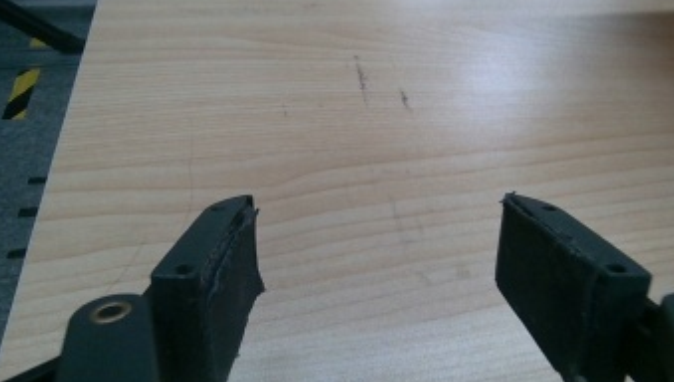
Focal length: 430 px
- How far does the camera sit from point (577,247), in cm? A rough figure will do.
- Depth: 8 cm.
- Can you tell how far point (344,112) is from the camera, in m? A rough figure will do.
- It's about 0.22 m away.
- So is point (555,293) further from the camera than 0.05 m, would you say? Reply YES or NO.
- YES
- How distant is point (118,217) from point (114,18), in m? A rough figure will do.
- That's roughly 0.15 m.
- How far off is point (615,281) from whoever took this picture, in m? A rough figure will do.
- About 0.07 m from the camera.
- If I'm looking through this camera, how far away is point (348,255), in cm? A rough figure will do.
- 17 cm from the camera.
